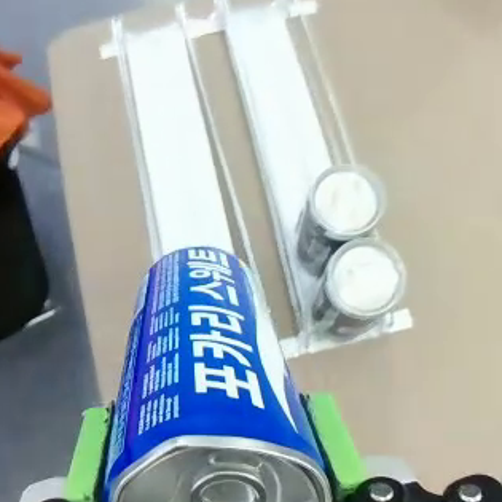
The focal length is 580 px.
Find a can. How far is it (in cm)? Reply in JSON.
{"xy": [345, 203], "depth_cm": 40.4}
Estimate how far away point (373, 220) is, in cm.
39.7
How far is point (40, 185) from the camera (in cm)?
163.3
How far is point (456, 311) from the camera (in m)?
0.51
